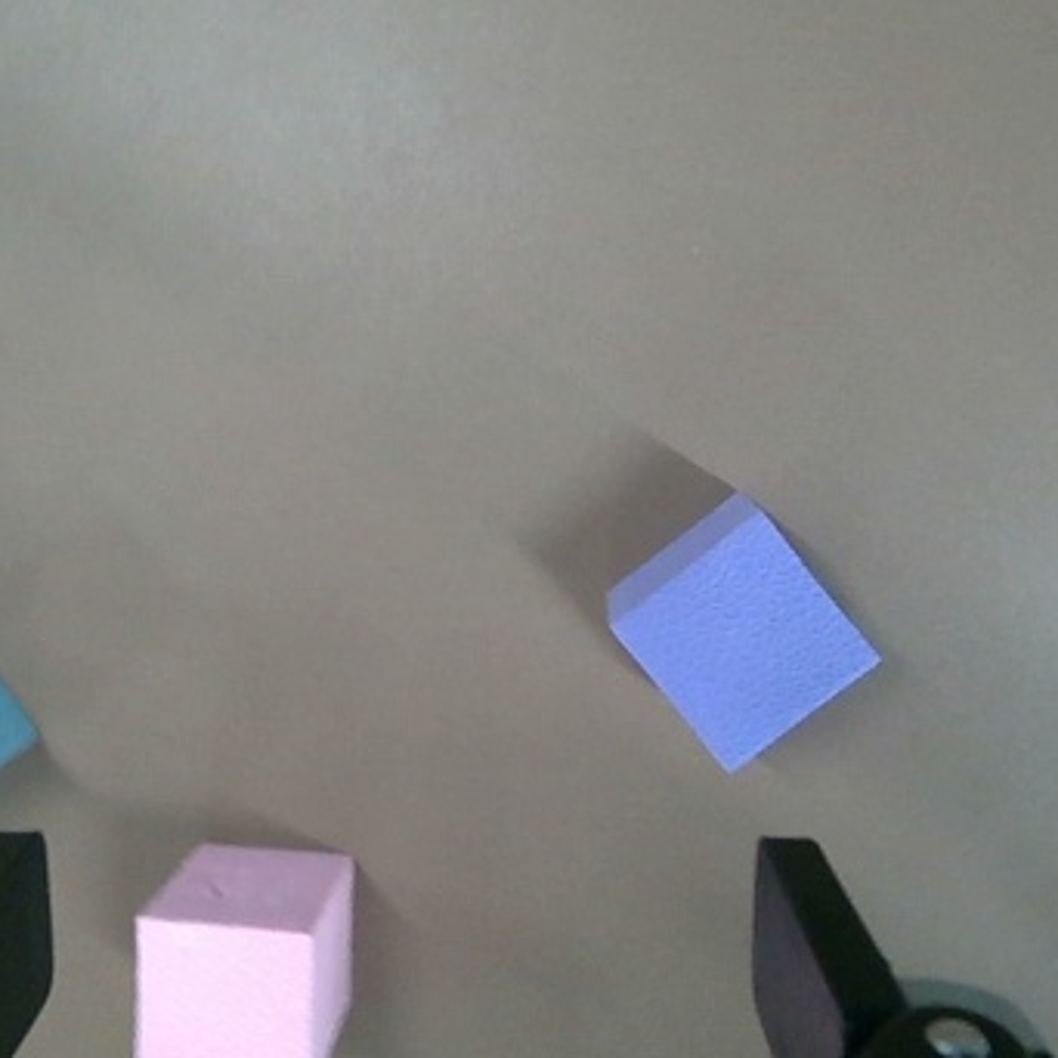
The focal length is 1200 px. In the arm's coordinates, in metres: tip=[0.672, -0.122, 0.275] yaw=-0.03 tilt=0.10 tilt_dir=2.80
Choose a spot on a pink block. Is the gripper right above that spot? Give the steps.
Pink block: pixel (242, 941)
Spot straight below the gripper: (525, 577)
Offset right in the picture ≈ -0.093 m
Offset up in the picture ≈ -0.113 m
Picture right, in the arm's axes = (cos(yaw), sin(yaw)) = (cos(-0.03), sin(-0.03)) = (1.000, -0.030)
Picture up, in the arm's axes = (-sin(yaw), cos(yaw)) = (0.030, 1.000)
Move = offset right * picture right + offset up * picture up = -0.093 * (1.000, -0.030) + (-0.113) * (0.030, 1.000) = (-0.096, -0.110) m
Target = tip + move = (0.672, -0.122) + (-0.096, -0.110) = (0.576, -0.232) m
Length of the move = sqrt((-0.096)^2 + (-0.110)^2) = 0.146 m
Lined up (within 0.02 m)? 0.146 >= 0.02, so no
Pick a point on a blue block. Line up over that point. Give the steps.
Blue block: pixel (725, 617)
Spot straight below the gripper: (525, 577)
Offset right in the picture ≈ 0.066 m
Offset up in the picture ≈ -0.002 m
Picture right, in the arm's axes = (cos(yaw), sin(yaw)) = (cos(-0.03), sin(-0.03)) = (1.000, -0.030)
Picture up, in the arm's axes = (-sin(yaw), cos(yaw)) = (0.030, 1.000)
Move = offset right * picture right + offset up * picture up = 0.066 * (1.000, -0.030) + (-0.002) * (0.030, 1.000) = (0.066, -0.004) m
Target = tip + move = (0.672, -0.122) + (0.066, -0.004) = (0.738, -0.126) m
Length of the move = sqrt(0.066^2 + (-0.004)^2) = 0.066 m
Lined up to begin with (within 0.02 m)? 0.066 >= 0.02, so no
